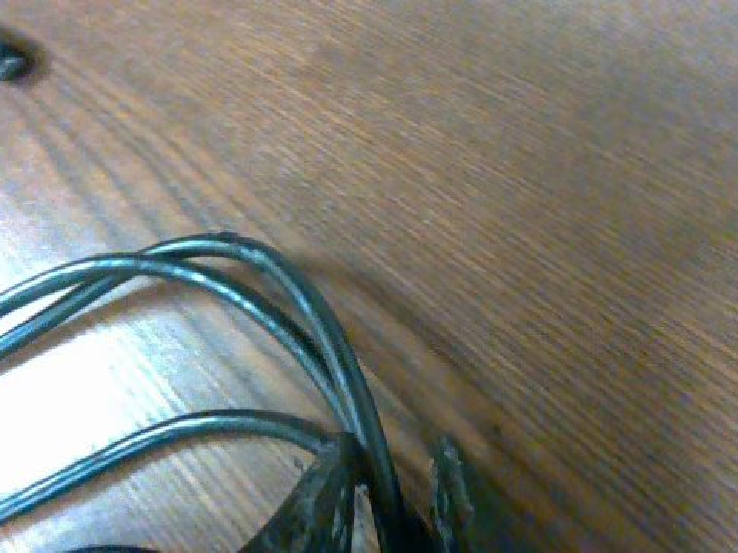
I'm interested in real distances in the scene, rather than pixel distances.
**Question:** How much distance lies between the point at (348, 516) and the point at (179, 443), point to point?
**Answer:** ~2.3 inches

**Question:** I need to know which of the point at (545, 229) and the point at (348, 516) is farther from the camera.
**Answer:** the point at (545, 229)

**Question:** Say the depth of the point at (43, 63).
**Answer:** ~7.7 inches

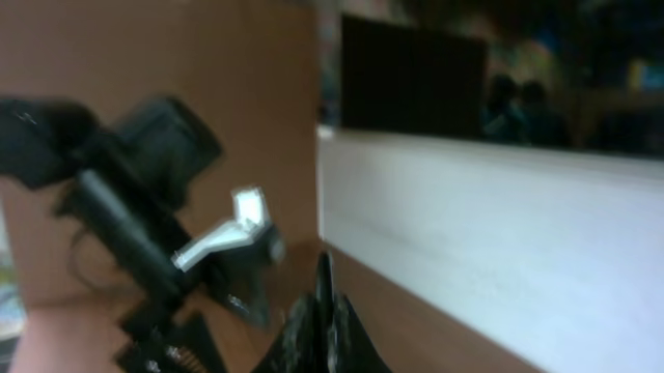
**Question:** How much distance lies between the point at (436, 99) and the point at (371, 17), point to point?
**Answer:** ~17.4 inches

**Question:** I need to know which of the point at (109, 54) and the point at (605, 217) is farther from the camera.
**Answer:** the point at (109, 54)

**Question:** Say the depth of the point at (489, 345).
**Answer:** ~26.4 inches

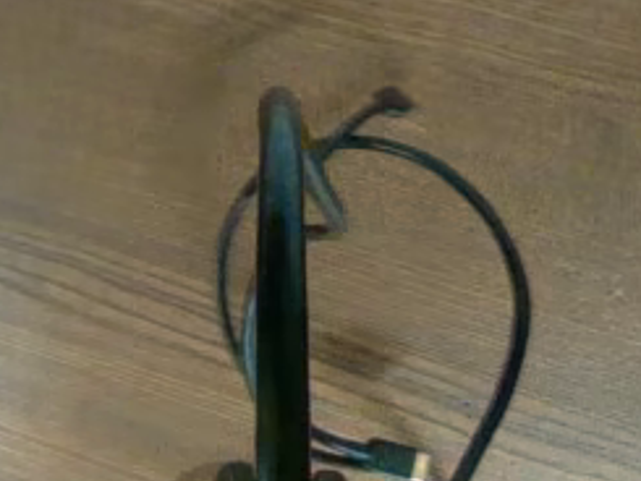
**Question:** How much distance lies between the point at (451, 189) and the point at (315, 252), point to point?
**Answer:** ~2.9 inches

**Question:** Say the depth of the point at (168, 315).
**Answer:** ~17.0 inches

